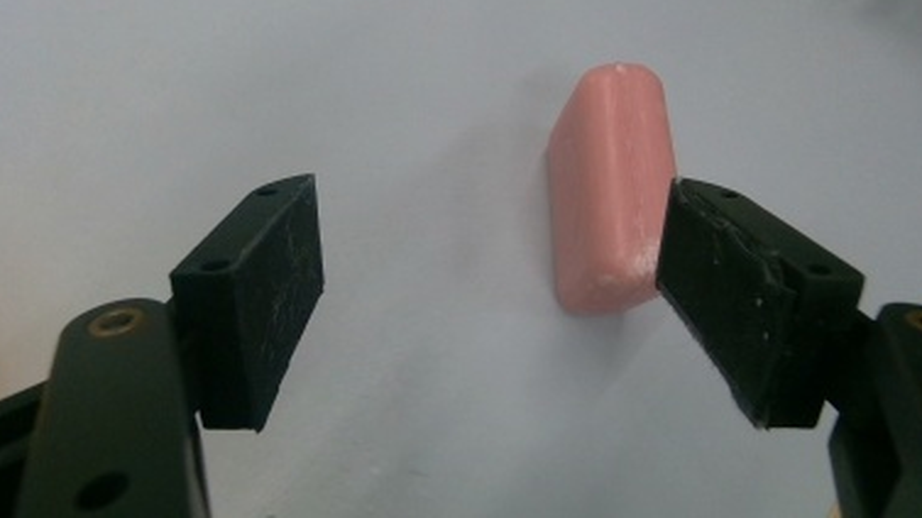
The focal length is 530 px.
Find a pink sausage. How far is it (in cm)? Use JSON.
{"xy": [610, 147], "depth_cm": 16.5}
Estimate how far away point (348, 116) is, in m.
0.221
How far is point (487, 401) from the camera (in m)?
0.187
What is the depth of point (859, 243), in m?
0.221
